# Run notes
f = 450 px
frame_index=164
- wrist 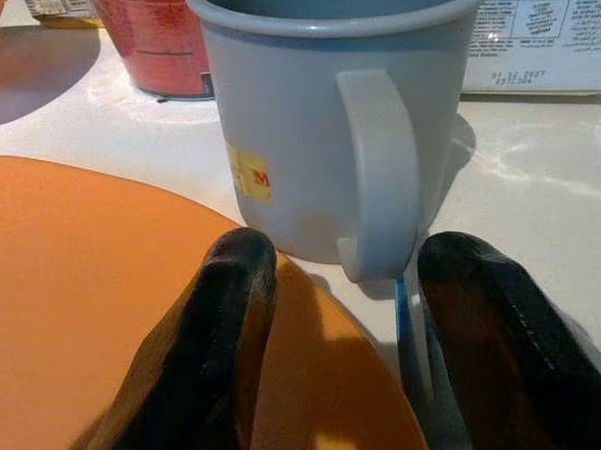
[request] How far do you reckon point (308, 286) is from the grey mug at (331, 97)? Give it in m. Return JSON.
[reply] {"result_m": 0.050}
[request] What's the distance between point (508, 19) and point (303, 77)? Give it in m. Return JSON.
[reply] {"result_m": 0.138}
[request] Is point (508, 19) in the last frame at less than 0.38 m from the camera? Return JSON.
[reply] {"result": true}
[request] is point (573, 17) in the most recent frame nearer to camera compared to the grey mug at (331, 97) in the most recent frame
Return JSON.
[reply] {"result": false}
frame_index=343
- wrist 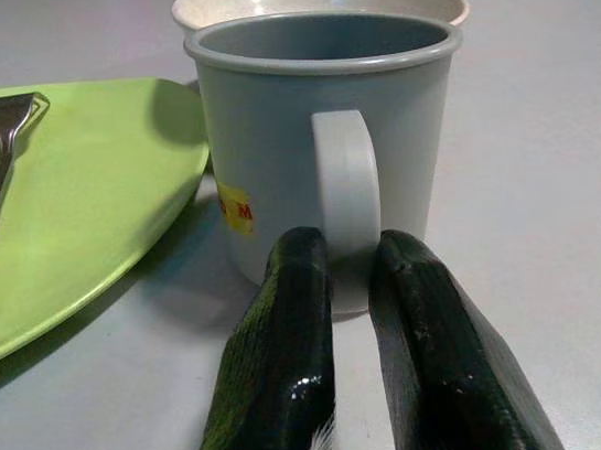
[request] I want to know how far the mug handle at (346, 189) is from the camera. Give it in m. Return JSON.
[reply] {"result_m": 0.089}
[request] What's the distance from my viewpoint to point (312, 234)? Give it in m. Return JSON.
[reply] {"result_m": 0.092}
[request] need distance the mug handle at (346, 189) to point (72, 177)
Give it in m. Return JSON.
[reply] {"result_m": 0.175}
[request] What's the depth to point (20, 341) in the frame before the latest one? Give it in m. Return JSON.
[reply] {"result_m": 0.126}
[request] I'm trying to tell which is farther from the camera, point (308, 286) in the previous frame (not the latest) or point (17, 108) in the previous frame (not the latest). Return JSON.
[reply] {"result": "point (17, 108) in the previous frame (not the latest)"}
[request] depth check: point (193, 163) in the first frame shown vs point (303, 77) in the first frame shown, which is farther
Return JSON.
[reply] {"result": "point (193, 163) in the first frame shown"}
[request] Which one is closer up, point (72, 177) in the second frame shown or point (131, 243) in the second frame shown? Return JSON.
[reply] {"result": "point (131, 243) in the second frame shown"}
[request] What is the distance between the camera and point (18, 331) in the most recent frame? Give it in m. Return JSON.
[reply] {"result_m": 0.139}
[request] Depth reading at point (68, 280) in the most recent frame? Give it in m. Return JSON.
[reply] {"result_m": 0.162}
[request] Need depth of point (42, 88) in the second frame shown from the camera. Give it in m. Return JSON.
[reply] {"result_m": 0.275}
